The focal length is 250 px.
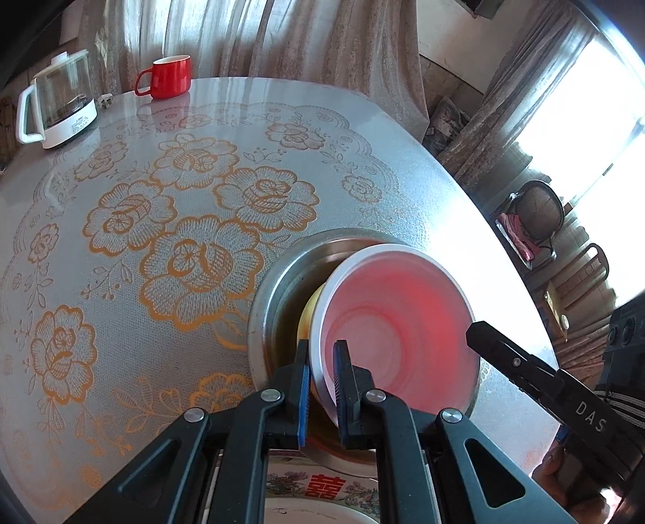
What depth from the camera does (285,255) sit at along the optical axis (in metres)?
0.159

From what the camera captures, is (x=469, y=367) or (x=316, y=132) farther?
(x=316, y=132)

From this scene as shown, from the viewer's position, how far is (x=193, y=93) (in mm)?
350

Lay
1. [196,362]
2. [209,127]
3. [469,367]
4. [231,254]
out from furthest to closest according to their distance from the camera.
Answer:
1. [209,127]
2. [231,254]
3. [196,362]
4. [469,367]

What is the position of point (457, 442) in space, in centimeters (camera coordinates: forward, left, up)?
(5.0, -3.8, -4.5)

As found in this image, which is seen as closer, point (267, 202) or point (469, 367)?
point (469, 367)

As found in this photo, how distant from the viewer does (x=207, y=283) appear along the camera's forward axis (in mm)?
188

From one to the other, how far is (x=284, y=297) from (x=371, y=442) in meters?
0.100

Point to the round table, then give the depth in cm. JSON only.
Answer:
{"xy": [169, 133], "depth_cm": 26.8}

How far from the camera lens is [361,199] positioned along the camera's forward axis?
11.68 inches

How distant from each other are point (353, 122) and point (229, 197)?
33.9 cm

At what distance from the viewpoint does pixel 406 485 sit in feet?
0.130

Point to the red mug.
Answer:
[167, 77]

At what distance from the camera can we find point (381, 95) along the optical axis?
1.264 metres

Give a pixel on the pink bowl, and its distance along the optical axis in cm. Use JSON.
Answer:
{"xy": [399, 323], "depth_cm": 16.6}

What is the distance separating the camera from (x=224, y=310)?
0.597ft

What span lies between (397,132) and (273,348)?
55.1 centimetres

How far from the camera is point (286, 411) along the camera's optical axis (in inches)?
2.81

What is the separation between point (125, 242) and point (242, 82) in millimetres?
496

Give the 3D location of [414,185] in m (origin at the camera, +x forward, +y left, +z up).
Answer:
(0.362, -0.153, 0.157)
